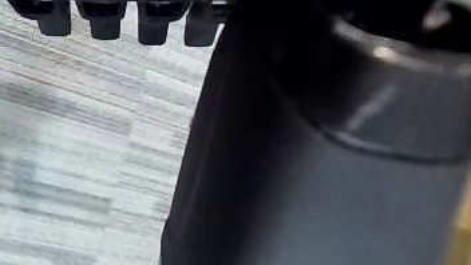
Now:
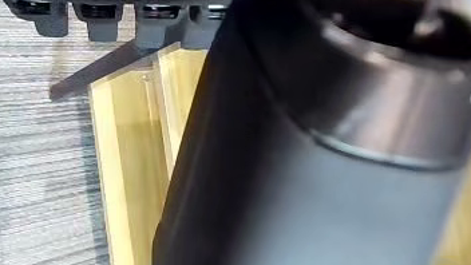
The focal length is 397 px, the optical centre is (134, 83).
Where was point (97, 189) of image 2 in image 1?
hidden
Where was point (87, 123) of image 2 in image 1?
hidden
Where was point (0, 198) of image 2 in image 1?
[117, 198]
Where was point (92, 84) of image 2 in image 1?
hidden
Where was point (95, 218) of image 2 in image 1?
hidden
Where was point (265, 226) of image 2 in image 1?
moved
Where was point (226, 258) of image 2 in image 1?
on the gripper
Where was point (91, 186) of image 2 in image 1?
hidden
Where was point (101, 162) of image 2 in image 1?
hidden
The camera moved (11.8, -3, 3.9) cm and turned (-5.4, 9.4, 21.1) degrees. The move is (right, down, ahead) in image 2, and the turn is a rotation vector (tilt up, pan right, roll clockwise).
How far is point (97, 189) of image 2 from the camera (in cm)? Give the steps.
Same point in image 1: hidden, so can't triangulate
Depth: about 62.1 cm
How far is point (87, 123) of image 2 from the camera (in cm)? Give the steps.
Same point in image 1: hidden, so can't triangulate
Depth: about 62.8 cm
